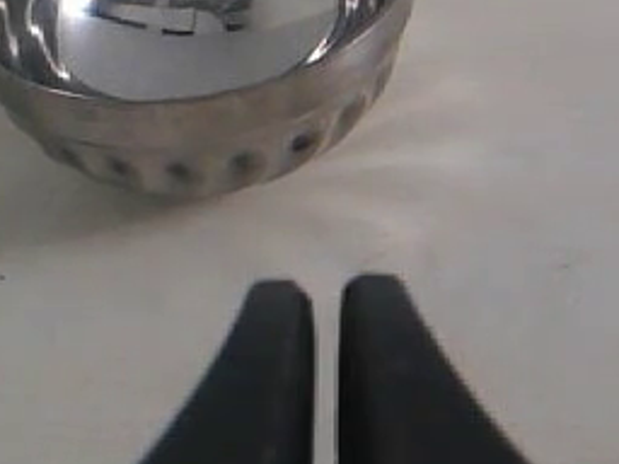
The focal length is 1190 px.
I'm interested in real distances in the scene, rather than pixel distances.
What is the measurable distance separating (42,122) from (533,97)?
0.163m

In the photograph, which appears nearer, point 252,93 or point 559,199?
point 252,93

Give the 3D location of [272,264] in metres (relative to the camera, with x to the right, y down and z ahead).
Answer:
(-0.011, 0.009, 0.350)

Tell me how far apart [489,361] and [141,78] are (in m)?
0.133

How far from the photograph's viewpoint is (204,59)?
0.361 m

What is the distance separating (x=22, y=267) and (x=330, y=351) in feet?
0.882

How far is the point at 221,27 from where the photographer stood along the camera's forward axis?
1.197 feet

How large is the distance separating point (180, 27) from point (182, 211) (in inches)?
2.24

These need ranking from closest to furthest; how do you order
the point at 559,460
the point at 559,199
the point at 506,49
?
1. the point at 559,460
2. the point at 559,199
3. the point at 506,49

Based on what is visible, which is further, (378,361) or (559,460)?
(559,460)

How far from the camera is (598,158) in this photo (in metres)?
0.368

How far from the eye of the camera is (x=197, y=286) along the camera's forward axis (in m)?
0.347

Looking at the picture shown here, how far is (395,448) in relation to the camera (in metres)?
0.087

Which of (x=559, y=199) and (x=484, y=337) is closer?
(x=484, y=337)

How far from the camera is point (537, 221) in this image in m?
0.352

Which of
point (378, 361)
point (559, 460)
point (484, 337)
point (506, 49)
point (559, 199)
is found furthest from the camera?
point (506, 49)

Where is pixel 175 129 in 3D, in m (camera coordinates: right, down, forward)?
(-0.034, -0.026, 0.303)

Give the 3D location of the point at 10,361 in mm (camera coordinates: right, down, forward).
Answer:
(-81, 34, 335)

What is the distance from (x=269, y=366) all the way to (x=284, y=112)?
21.6 cm

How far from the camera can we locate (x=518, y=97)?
39.1 centimetres

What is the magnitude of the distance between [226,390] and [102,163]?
0.768 feet

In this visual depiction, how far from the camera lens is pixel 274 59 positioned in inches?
13.94

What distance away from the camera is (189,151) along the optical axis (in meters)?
0.311
